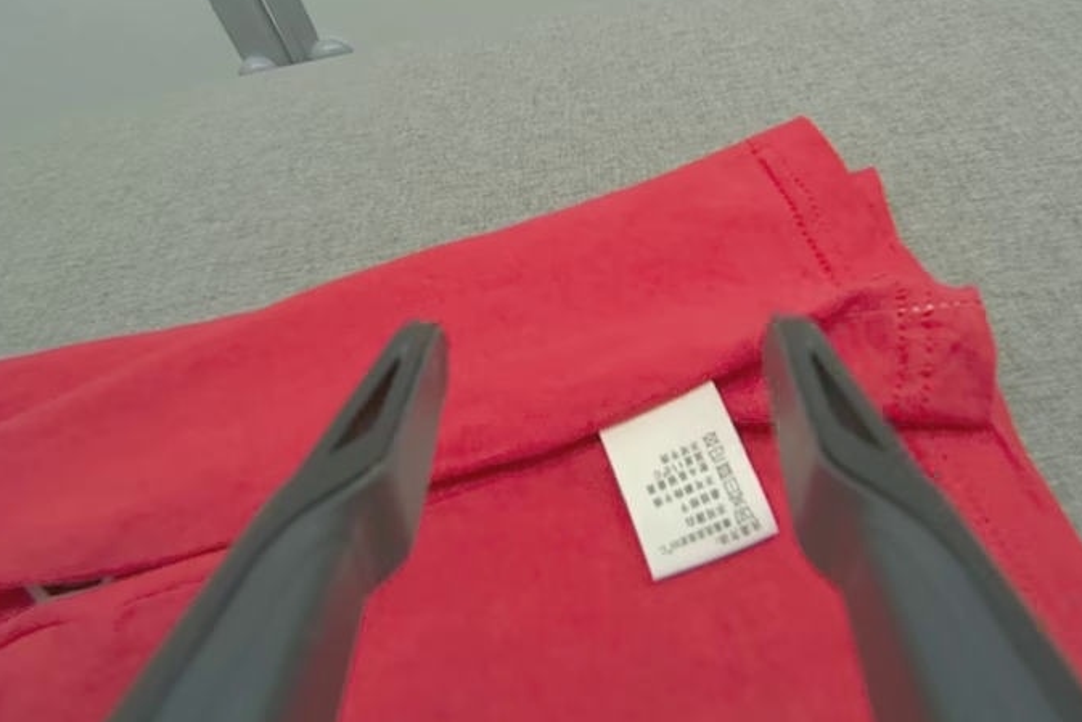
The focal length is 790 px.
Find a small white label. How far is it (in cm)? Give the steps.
Location: (692, 483)
Endpoints: (656, 407), (718, 559)
Apparent size = √((718 − 656)² + (559 − 407)²) = 164 px
True size ≈ 3.2 cm
Distance = focal length × true size ÷ apparent size = 790 × 3.2 ÷ 164 = 15.4 cm
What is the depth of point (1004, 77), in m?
0.251
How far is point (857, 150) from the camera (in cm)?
23.6
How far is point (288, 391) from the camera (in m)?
0.193
